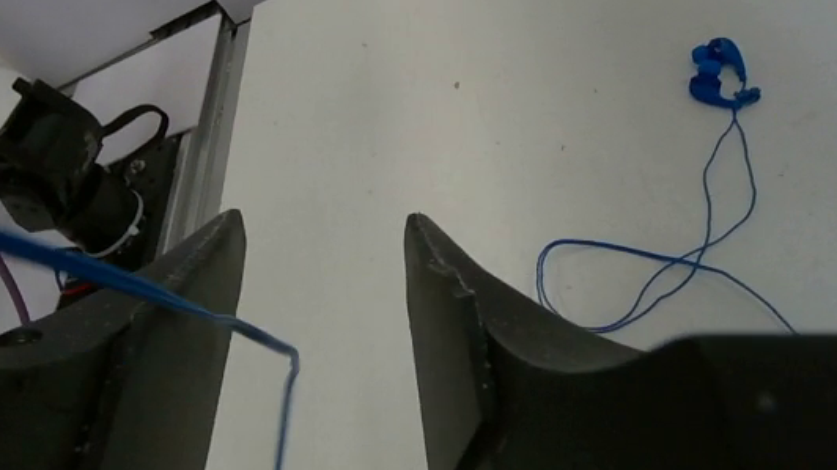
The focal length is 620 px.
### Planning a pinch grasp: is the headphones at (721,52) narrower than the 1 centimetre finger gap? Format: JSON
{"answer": false}

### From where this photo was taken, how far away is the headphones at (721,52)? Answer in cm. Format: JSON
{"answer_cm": 35}

